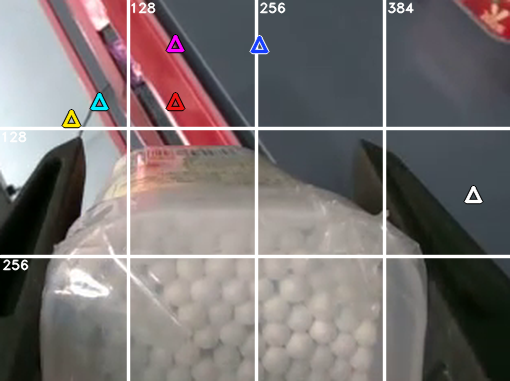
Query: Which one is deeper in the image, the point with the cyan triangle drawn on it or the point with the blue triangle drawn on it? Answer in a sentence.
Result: Between the point with the blue triangle drawn on it and the point with the cyan triangle drawn on it, the one lying at greater depth is the point with the cyan triangle drawn on it.
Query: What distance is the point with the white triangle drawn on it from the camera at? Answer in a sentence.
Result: The picture puts the point with the white triangle drawn on it at a depth of 0.291 metres.
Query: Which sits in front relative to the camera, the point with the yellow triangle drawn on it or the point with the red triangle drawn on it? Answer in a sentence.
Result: Checking the point with the yellow triangle drawn on it against the point with the red triangle drawn on it, the one with less depth is the point with the red triangle drawn on it.
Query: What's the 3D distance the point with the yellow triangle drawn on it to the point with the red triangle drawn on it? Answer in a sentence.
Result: From the point with the yellow triangle drawn on it to the point with the red triangle drawn on it it is 1.136 metres.
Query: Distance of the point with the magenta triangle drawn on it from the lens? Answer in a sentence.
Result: The scene depth at the point with the magenta triangle drawn on it is 0.338 metres.
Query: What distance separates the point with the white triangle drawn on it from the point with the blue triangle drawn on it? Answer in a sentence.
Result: From the point with the white triangle drawn on it to the point with the blue triangle drawn on it it is 0.148 metres.
